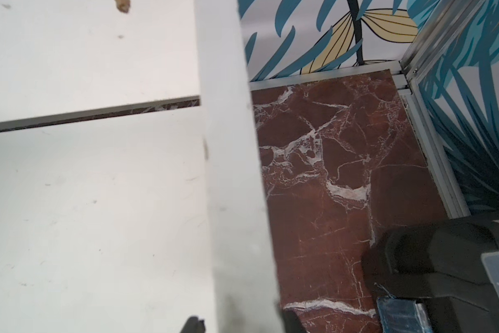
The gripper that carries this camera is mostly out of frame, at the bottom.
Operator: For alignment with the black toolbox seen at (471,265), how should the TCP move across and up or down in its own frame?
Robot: right 0.181 m, down 0.073 m
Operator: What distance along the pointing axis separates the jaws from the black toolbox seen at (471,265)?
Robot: 0.101 m
